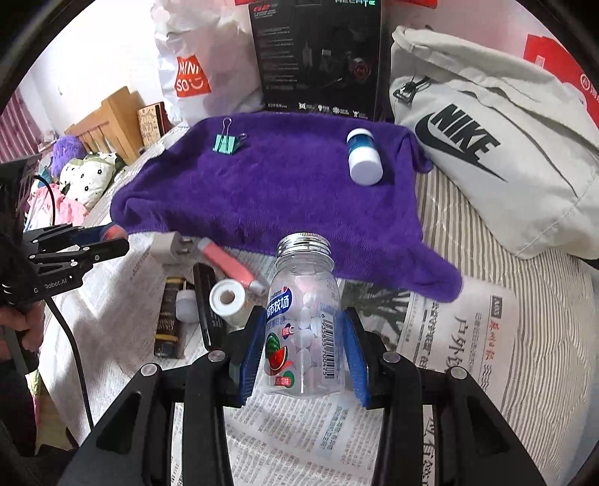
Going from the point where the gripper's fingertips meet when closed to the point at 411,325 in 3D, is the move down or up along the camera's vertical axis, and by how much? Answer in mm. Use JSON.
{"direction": "down", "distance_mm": 19}

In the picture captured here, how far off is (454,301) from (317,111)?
0.363 m

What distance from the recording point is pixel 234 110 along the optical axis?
36.4 cm

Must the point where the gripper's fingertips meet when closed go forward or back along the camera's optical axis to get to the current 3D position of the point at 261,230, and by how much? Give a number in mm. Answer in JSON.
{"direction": "forward", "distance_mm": 55}

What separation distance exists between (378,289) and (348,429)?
114 mm

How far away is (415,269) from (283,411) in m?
0.144

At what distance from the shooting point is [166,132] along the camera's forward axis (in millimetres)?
635

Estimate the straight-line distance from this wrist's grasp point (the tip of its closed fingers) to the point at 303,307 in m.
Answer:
0.032

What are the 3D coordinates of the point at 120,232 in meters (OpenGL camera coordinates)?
(-0.181, 0.022, -0.172)

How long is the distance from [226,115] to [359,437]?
44.3 cm

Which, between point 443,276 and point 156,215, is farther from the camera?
point 156,215

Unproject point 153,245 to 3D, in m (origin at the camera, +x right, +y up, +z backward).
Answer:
(-0.153, 0.009, -0.197)

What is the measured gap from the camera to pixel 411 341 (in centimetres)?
15.6

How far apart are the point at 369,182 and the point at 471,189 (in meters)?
0.126

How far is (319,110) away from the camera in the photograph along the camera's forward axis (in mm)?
345

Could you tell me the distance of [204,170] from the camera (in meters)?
0.285

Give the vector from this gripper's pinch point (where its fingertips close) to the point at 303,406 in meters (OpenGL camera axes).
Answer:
(-0.002, -0.072, -0.009)

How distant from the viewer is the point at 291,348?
3.62 inches

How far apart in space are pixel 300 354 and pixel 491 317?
0.574 feet

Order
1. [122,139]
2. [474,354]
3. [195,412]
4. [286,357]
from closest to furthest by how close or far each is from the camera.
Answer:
[195,412] → [286,357] → [474,354] → [122,139]

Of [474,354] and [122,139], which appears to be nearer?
[474,354]

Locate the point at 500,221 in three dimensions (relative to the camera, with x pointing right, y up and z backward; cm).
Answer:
(21.4, 3.6, -18.2)

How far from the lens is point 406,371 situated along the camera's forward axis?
67 mm

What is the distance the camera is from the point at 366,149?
0.224 metres

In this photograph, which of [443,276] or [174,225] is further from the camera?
[174,225]

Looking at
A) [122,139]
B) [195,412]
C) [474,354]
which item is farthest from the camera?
[122,139]

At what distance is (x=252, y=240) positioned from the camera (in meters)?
0.197
